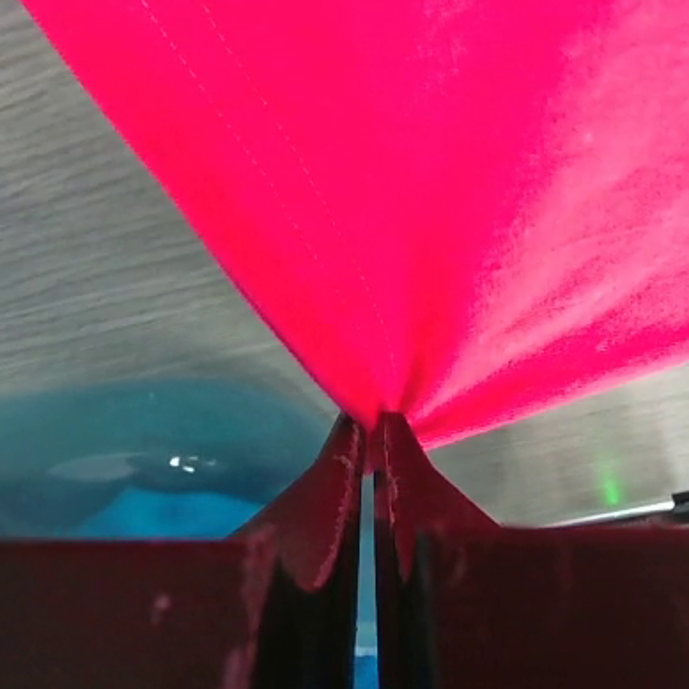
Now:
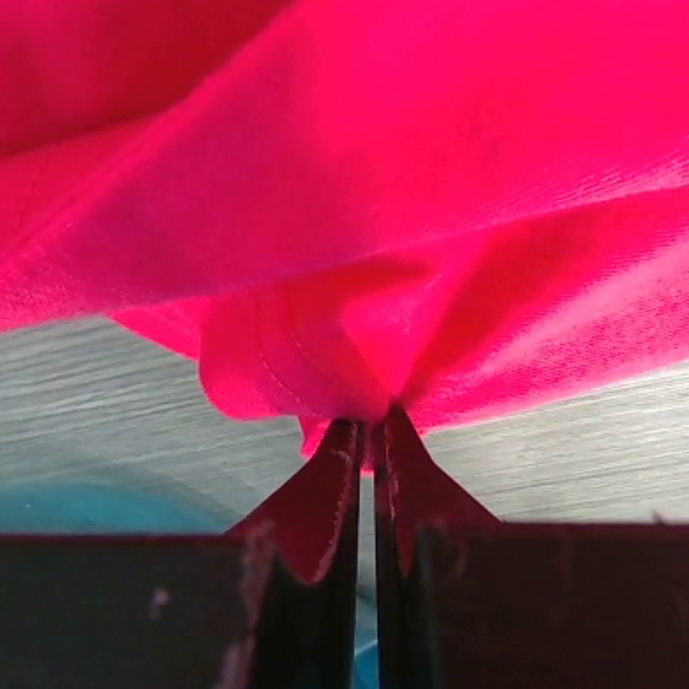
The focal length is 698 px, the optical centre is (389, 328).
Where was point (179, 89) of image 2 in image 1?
out of view
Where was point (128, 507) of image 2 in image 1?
[218, 413]
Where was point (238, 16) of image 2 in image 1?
out of view
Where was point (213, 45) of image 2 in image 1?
out of view
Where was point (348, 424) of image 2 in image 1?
on the gripper
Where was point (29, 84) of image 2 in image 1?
out of view
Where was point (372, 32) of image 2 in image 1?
out of view
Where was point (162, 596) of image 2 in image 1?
on the gripper
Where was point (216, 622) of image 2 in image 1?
on the gripper
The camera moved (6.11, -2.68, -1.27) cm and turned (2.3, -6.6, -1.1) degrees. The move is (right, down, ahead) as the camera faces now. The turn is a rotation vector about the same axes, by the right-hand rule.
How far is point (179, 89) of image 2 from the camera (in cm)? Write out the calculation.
In image 1: out of view, so can't triangulate
Estimated depth ≈ 10.5 cm
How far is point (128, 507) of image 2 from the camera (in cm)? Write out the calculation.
In image 1: (218, 413)
Lens distortion: small
Corrected for the turn = (218, 413) rotated by (-2.3, 6.6, 1.1) degrees = (299, 437)
Shift in x = 299 - 128 = 171 px
Pixels from centre = 299 - 389 = -90 px
Depth = (focal length · move right - pixels from centre · move ahead) / shift = (698 · 6.11 - (-90) · (-1.27)) / 171 = (4264.78 - 114.3) / 171 = 4150.48 / 171 = 24.3 cm
